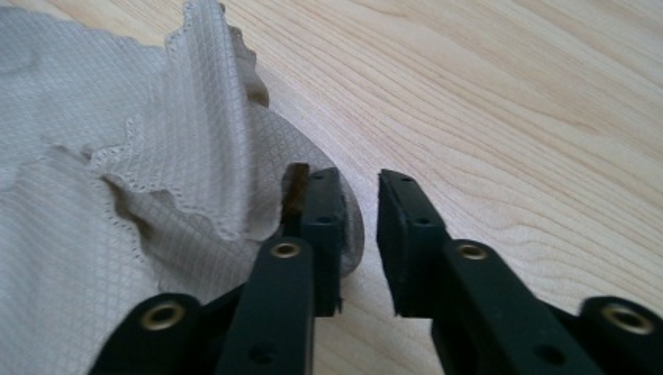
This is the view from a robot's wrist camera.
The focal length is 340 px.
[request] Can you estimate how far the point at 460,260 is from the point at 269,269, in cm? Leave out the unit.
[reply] 3.8
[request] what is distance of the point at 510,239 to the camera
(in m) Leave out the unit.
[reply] 0.142
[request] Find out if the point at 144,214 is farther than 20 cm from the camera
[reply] No.
